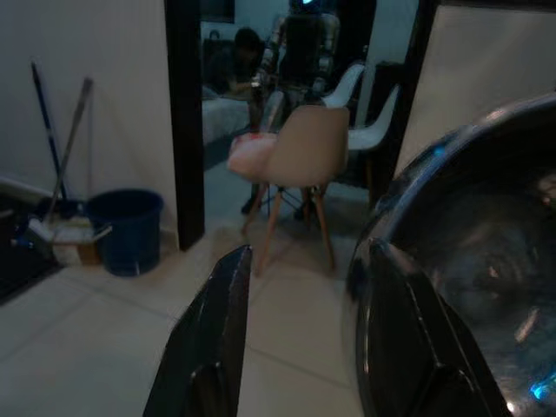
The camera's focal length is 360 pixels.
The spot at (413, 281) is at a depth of 8 centimetres.
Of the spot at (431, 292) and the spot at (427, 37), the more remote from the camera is the spot at (427, 37).
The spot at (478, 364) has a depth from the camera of 7 centimetres.
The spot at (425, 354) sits 7 centimetres from the camera.
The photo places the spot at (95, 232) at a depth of 126 centimetres.
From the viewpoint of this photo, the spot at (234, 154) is 118 centimetres away.
